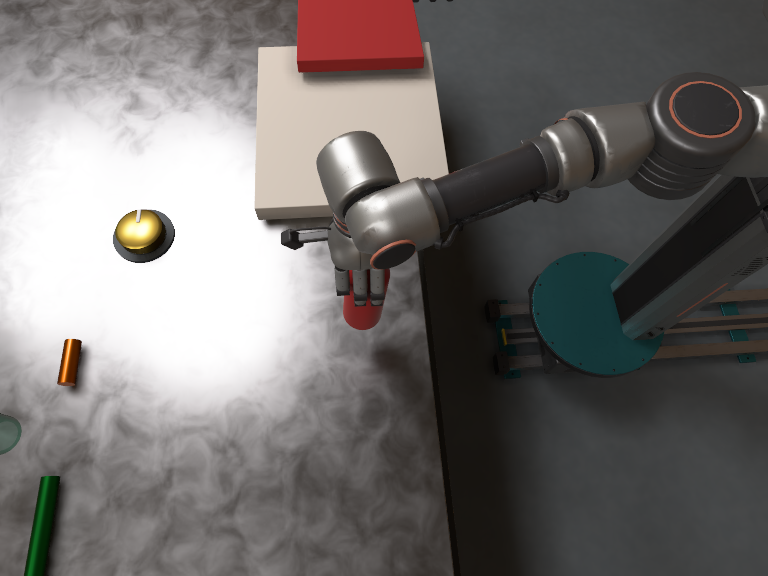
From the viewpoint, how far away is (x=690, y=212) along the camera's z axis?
4.417 ft

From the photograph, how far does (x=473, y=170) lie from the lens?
53.7 centimetres

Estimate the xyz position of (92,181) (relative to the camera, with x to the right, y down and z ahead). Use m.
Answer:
(-0.618, -0.226, 1.133)

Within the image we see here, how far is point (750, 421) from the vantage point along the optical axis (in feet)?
6.127

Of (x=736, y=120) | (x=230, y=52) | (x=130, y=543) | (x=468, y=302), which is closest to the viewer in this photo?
(x=736, y=120)

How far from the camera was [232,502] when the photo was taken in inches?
34.90

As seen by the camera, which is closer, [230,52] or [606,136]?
[606,136]

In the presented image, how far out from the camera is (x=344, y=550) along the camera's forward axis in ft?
2.828

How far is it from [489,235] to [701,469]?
1.099 m

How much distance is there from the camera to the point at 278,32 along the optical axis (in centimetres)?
132.3

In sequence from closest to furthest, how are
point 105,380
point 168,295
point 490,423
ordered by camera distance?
point 105,380 → point 168,295 → point 490,423

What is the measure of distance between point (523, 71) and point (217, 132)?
1.792 metres

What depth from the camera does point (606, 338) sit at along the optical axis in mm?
1712

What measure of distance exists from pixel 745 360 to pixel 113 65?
2216mm

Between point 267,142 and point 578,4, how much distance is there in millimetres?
2285

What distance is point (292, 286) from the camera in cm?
104.7

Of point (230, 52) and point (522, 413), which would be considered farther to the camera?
point (522, 413)

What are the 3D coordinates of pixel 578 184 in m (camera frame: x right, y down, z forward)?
(0.199, -0.106, 0.548)

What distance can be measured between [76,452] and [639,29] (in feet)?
9.612

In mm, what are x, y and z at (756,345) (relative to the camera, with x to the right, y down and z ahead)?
(1352, 209, 1940)

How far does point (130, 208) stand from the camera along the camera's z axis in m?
1.108

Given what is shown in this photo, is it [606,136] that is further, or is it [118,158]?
[118,158]

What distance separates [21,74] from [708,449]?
7.517ft
